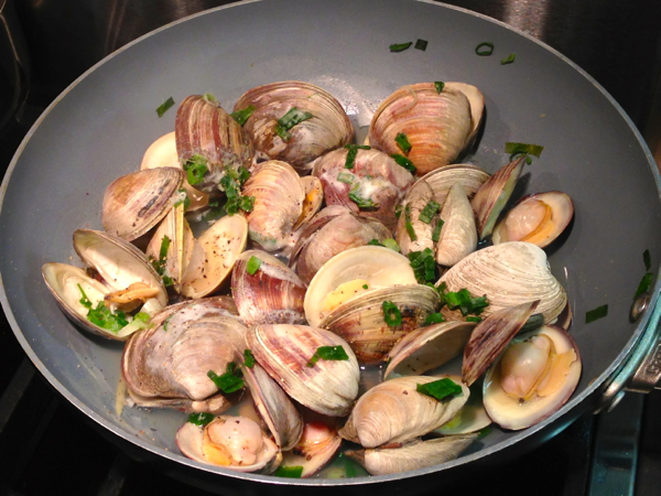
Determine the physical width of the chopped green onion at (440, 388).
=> approximately 0.009 m
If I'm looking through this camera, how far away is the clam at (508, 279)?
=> approximately 0.422 m
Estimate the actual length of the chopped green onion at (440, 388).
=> approximately 0.019 m
